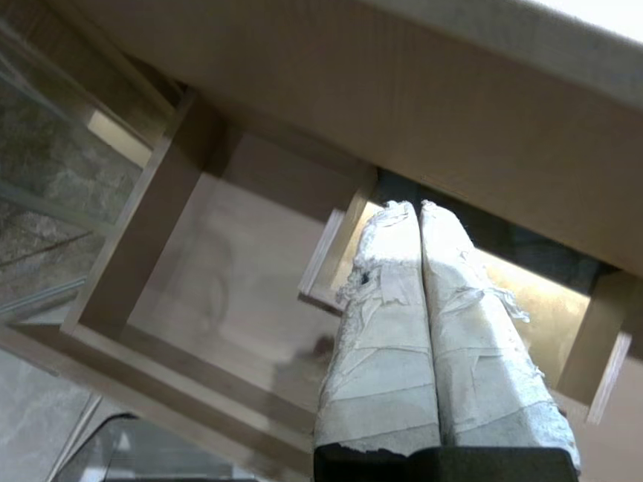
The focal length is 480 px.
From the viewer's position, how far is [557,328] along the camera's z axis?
2.100ft

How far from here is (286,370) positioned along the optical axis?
677 millimetres

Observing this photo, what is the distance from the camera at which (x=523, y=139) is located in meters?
0.312

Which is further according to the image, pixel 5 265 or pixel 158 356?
pixel 5 265

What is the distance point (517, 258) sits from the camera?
0.662 meters

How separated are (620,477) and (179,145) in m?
0.739

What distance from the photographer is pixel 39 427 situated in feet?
3.020

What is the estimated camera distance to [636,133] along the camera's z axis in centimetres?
24.0

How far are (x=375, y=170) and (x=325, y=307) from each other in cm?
19.9

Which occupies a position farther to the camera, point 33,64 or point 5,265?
point 5,265

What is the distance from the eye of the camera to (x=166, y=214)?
26.73 inches

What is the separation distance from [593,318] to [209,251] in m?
0.537

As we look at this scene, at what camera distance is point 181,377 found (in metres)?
0.579

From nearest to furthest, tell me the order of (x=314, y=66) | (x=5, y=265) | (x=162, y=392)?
(x=314, y=66), (x=162, y=392), (x=5, y=265)

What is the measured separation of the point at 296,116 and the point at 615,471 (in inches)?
24.79

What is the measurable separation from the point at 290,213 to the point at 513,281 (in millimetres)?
331

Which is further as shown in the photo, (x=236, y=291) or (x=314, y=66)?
(x=236, y=291)

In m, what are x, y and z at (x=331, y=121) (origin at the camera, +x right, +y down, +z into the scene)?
(0.010, -0.115, 0.464)

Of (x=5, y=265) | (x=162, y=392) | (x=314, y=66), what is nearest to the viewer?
(x=314, y=66)

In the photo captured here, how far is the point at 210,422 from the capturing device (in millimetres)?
512

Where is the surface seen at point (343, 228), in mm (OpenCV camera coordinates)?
(28, -16, 583)

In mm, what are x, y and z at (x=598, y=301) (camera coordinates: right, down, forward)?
(375, 83, 615)

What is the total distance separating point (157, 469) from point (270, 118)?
517mm
